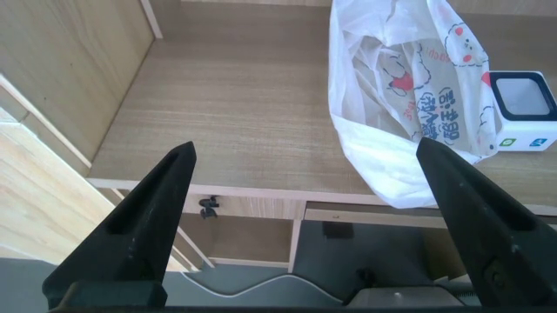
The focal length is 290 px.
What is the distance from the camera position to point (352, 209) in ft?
1.601

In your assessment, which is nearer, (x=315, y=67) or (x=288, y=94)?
(x=288, y=94)

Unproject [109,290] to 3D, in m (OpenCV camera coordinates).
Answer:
(-0.038, 0.029, 0.063)

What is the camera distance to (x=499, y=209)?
3.52 inches

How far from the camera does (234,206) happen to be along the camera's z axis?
48.8 centimetres

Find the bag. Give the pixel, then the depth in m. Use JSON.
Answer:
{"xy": [409, 96], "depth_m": 0.498}

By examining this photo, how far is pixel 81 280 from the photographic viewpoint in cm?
6.8

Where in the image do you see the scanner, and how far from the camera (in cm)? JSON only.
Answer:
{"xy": [522, 109], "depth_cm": 41.1}

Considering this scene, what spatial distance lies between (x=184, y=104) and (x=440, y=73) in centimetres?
43.4

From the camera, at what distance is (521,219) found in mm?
83

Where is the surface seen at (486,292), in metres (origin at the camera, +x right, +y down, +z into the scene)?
(0.063, 0.040, 0.086)

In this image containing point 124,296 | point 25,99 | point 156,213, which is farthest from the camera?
point 25,99

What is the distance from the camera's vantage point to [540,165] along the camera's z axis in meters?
0.430

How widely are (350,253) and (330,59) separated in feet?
2.783

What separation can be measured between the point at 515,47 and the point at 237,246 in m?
0.900

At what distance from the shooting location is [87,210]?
1.711 ft

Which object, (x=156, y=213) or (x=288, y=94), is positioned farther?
(x=288, y=94)

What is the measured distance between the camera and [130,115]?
469 millimetres

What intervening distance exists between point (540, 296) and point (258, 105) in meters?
0.448
